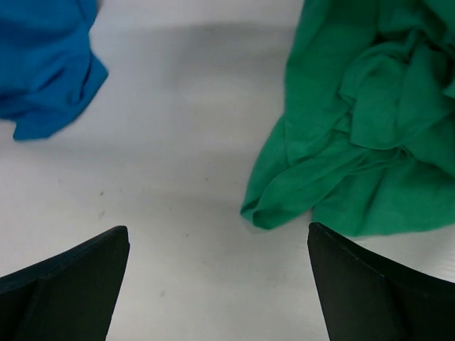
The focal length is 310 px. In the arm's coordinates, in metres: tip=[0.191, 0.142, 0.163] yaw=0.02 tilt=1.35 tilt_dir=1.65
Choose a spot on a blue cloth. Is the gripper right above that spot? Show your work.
Blue cloth: pixel (39, 74)
Spot straight below the gripper: (267, 284)
Offset right in the image ≈ -0.288 m
Offset up in the image ≈ 0.290 m
Image right, in the arm's axes = (cos(yaw), sin(yaw)) = (cos(0.02), sin(0.02)) = (1.000, 0.020)
Image up, in the arm's axes = (-sin(yaw), cos(yaw)) = (-0.020, 1.000)
Move = offset right × image right + offset up × image up = -0.288 × (1.000, 0.020) + 0.290 × (-0.020, 1.000) = (-0.294, 0.284) m
New position = tip + move = (0.191, 0.142) + (-0.294, 0.284) = (-0.103, 0.426) m
Length of the move = √((-0.294)² + 0.284²) = 0.409 m
Lined up (within 0.02 m)? 0.409 ≥ 0.02, so no
